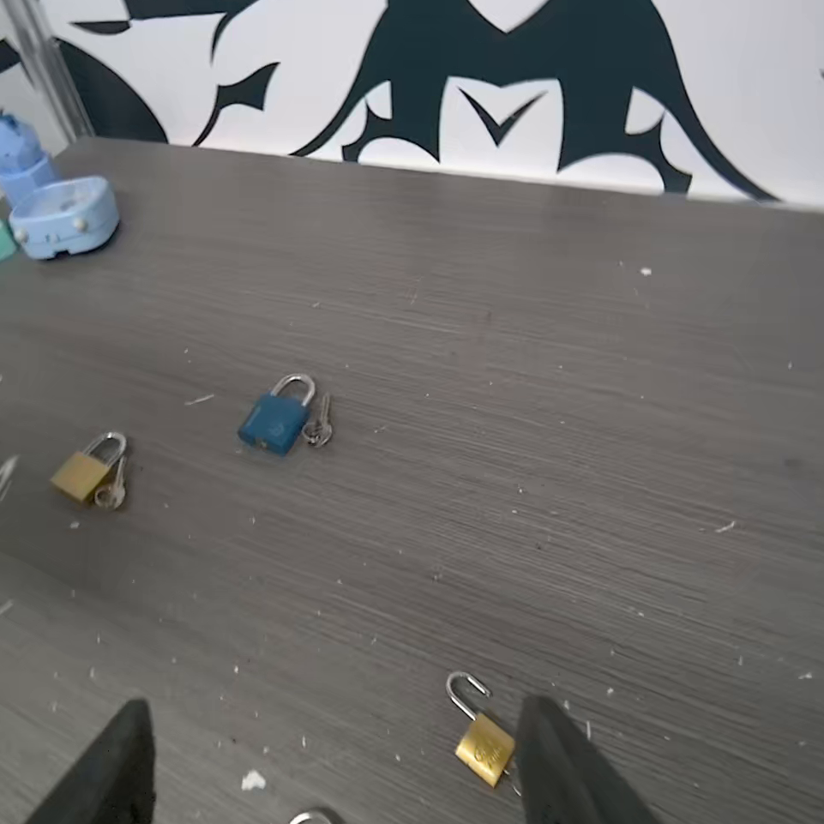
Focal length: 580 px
**Question:** A person stands in front of the camera, facing it. Which of their hands, right or left, is nearer to the blue padlock at column 270, row 428?
1: left
2: right
**Answer:** 2

**Question:** In a mirror-image copy of the picture, is the blue padlock at column 270, row 428 farther left than the small brass padlock at column 488, row 742?
1: no
2: yes
**Answer:** 1

**Question:** Is the gripper's right side, from the camera's view, the side facing the small brass padlock at column 488, row 742?
1: yes
2: no
**Answer:** 1

**Question:** If depth is the z coordinate along the optical axis, pointing away from the lens, is the depth of the small brass padlock at column 488, row 742 higher than that of the blue padlock at column 270, row 428?
1: no
2: yes
**Answer:** 1

